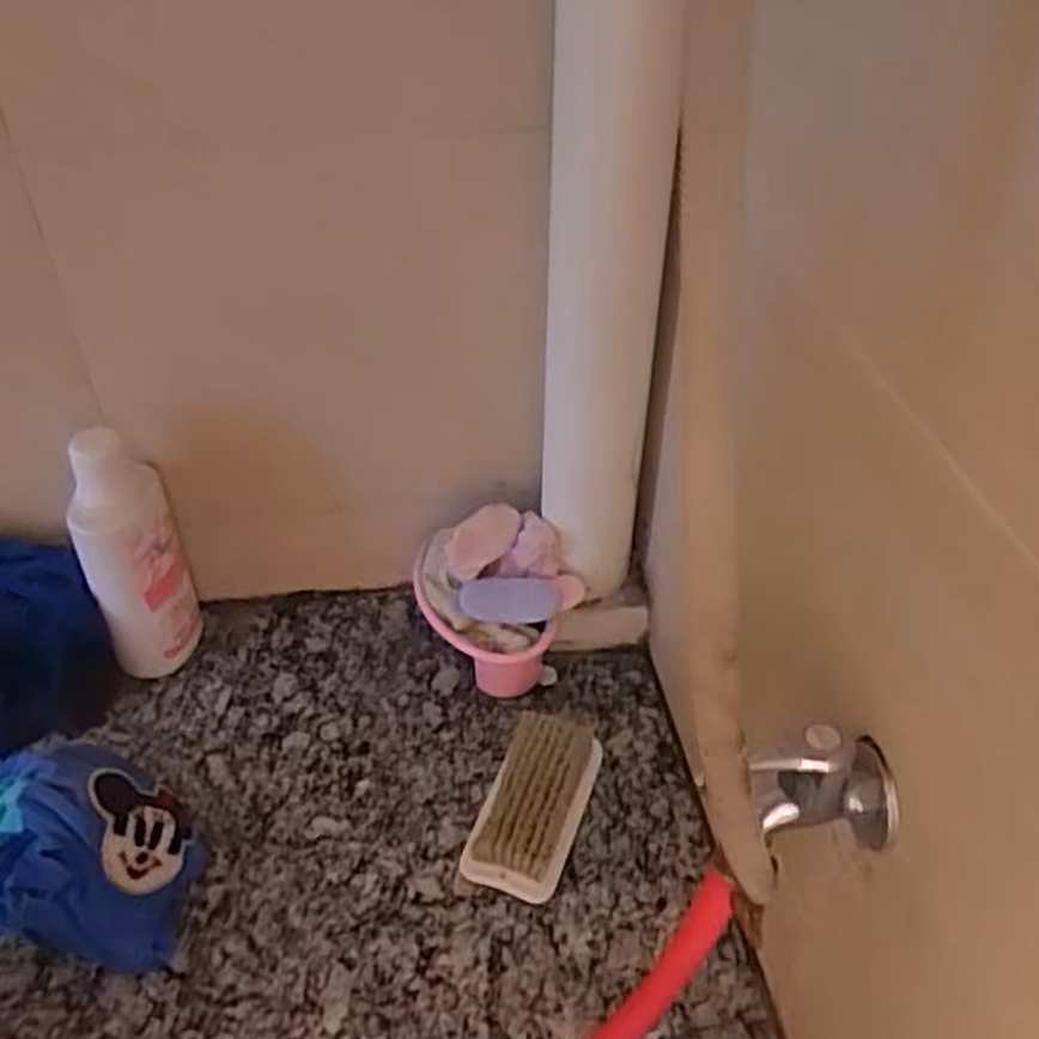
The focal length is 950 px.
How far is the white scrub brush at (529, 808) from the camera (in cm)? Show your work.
Edge pixels: (567, 717), (500, 892)
Actual size across the view ~ 13.3 cm
Size in pixels = sqrt((567 - 500)**2 + (892 - 717)**2) = 187 px
Distance = focal length * actual size / size in pixels = 950 * 13.3 / 187 = 67.6 cm
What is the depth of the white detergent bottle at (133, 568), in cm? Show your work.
Edge pixels: (87, 428), (169, 676)
Actual size across the view ~ 19.9 cm
Size in pixels = sqrt((169 - 87)**2 + (676 - 428)**2) = 261 px
Distance = focal length * actual size / size in pixels = 950 * 19.9 / 261 = 72.4 cm
